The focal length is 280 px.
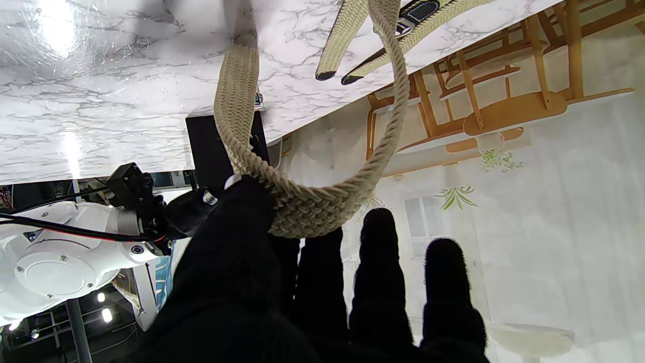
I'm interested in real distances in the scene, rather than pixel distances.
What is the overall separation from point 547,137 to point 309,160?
23.71 inches

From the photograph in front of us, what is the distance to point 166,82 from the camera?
14.94 inches

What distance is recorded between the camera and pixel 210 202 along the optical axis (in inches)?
12.53

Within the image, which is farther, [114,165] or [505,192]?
[114,165]

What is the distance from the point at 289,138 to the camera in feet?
3.224

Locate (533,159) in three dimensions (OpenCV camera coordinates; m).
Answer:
(0.433, -0.067, 0.546)

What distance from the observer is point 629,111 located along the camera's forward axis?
47.1 centimetres

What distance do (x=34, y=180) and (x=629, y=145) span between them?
1.377 metres

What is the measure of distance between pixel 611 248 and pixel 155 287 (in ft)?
12.851

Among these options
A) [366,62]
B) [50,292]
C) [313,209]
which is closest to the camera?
[313,209]

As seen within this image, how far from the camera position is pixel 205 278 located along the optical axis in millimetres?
60

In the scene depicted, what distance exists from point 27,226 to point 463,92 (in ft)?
2.514

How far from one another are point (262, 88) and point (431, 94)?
421 mm

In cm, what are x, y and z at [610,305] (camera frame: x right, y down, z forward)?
(52.0, 19.9, 47.5)

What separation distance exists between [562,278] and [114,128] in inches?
34.87

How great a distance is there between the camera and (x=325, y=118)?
854mm

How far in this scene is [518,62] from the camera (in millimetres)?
557

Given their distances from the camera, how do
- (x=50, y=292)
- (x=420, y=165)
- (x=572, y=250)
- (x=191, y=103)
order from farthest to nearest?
1. (x=420, y=165)
2. (x=572, y=250)
3. (x=191, y=103)
4. (x=50, y=292)

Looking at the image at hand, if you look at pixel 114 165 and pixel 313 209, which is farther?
pixel 114 165

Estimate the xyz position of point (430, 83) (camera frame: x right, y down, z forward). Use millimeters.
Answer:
(274, -262, 660)

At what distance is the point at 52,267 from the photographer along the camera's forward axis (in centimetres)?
28.4

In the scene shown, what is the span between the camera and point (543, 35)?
0.531m

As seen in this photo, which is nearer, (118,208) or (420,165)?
(118,208)
